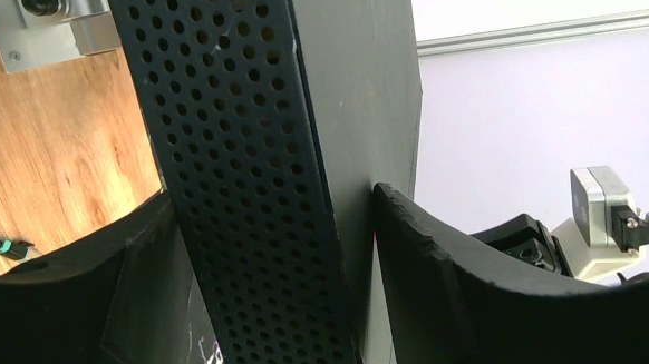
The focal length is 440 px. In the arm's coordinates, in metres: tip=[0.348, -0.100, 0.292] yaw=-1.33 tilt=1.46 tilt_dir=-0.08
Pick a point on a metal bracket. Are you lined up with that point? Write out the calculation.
Metal bracket: pixel (30, 38)
Where the gripper would land if lowered vertically: (288, 193)
Offset right in the image ≈ 0.087 m (measured in the arm's xy plane; from this camera angle, the point appears left of the landing spot)
Offset up in the image ≈ 0.174 m
Image right, in the arm's axes = (cos(yaw), sin(yaw)) = (cos(-1.33), sin(-1.33)) = (0.238, -0.971)
Image up, in the arm's axes = (-sin(yaw), cos(yaw)) = (0.971, 0.238)
Move = offset right × image right + offset up × image up = 0.087 × (0.238, -0.971) + 0.174 × (0.971, 0.238) = (0.190, -0.043) m
Target = tip + move = (0.348, -0.100) + (0.190, -0.043) = (0.538, -0.143) m
Distance to move = √(0.190² + (-0.043)²) = 0.195 m
Lined up (within 0.02 m)? 0.195 ≥ 0.02, so no
